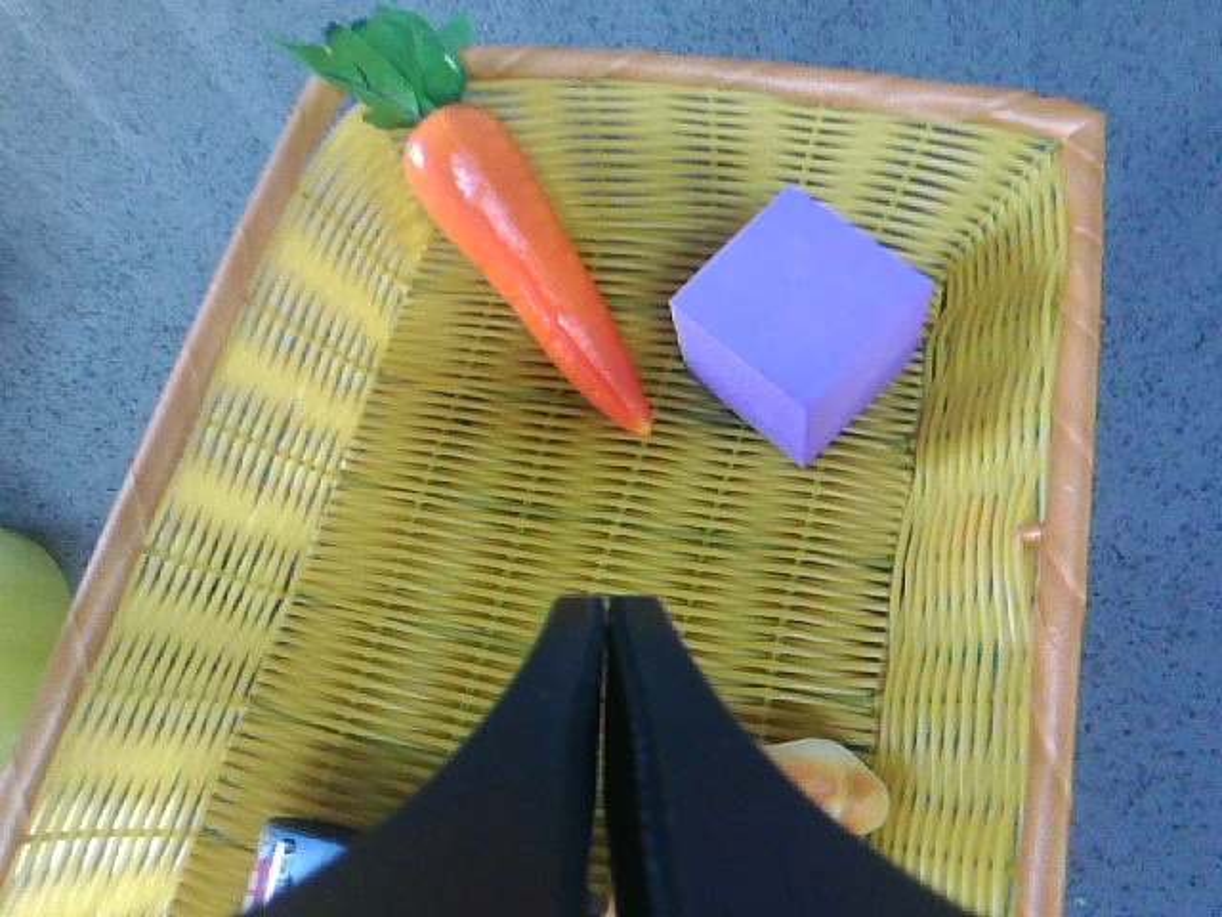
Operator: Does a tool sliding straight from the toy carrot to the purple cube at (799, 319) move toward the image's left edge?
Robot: no
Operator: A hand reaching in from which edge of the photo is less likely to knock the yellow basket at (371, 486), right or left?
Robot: right
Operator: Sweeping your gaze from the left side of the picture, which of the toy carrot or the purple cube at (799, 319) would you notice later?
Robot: the purple cube
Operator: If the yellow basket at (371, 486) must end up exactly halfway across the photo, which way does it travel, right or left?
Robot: right
